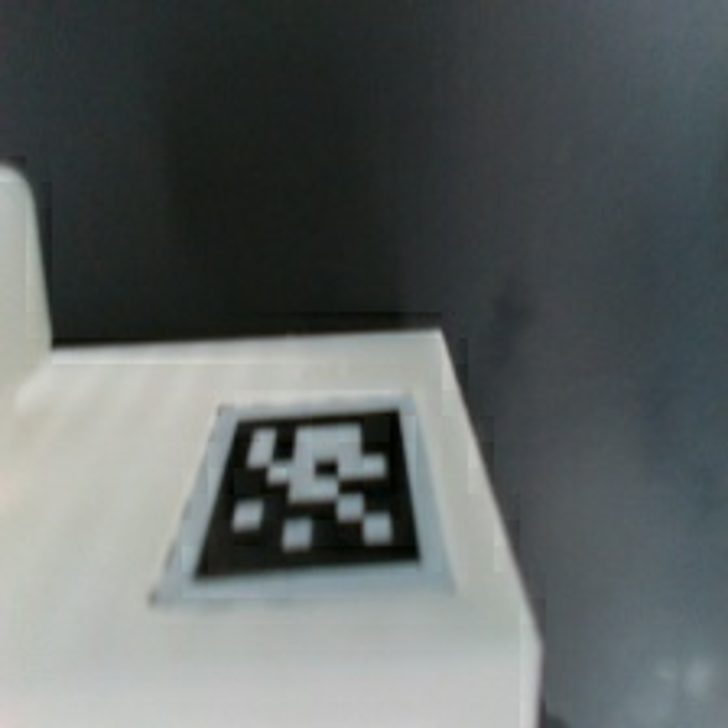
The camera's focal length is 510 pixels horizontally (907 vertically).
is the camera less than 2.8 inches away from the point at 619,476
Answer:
Nope
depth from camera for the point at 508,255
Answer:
Around 3.2 inches
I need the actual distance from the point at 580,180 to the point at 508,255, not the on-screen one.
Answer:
Around 0.5 inches
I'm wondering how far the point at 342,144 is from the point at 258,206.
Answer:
Around 0.5 inches
